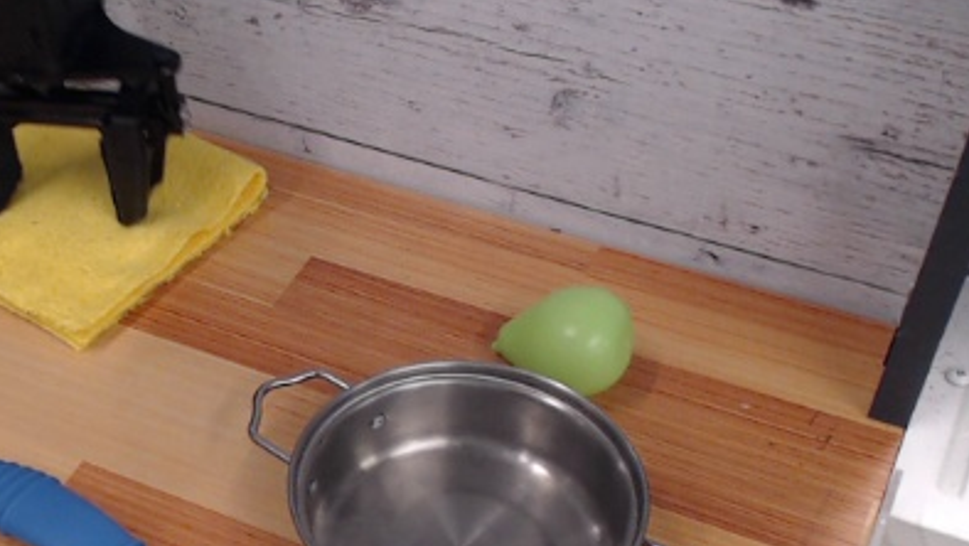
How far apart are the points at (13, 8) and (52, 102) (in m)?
0.04
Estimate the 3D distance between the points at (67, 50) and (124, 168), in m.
0.04
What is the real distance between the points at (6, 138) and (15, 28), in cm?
7.9
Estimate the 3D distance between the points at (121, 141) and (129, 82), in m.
0.02
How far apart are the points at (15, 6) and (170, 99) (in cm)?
6.1
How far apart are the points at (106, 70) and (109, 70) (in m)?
0.001
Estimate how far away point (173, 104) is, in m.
0.51
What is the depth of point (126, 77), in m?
0.51
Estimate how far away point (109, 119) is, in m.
0.51
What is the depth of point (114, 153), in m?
0.52
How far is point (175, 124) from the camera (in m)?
0.51
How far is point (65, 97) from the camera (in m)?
0.52
